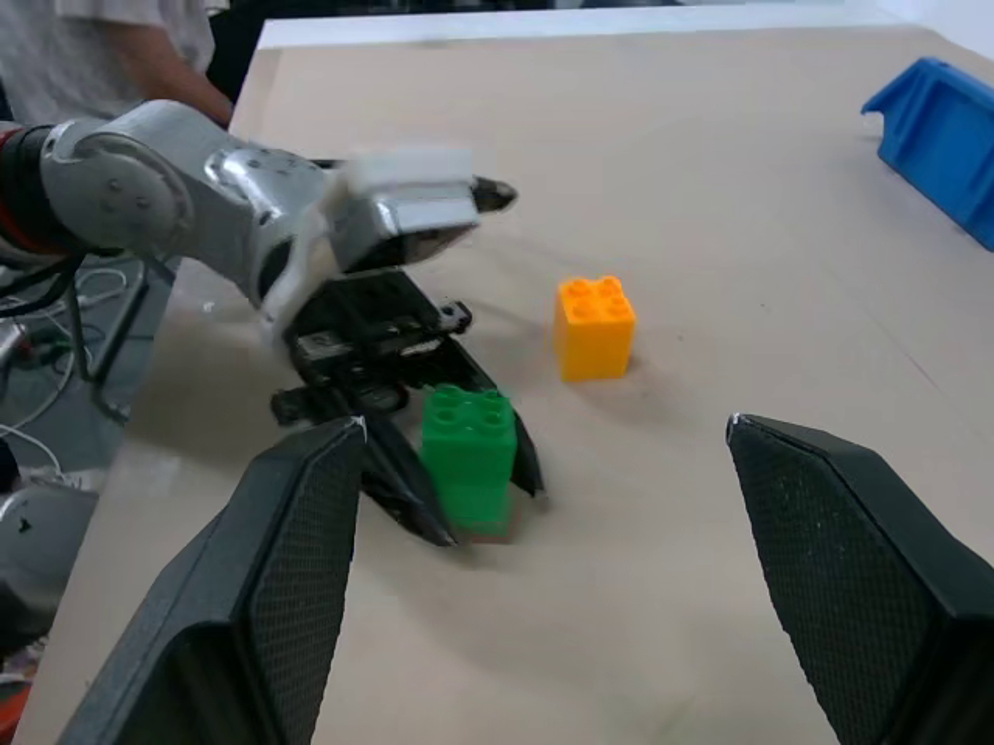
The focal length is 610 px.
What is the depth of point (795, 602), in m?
0.081
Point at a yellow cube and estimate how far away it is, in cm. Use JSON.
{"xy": [597, 328], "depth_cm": 26.6}
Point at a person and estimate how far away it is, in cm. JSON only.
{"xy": [95, 48], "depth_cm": 88.7}
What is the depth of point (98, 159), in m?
0.238
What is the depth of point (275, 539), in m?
0.065
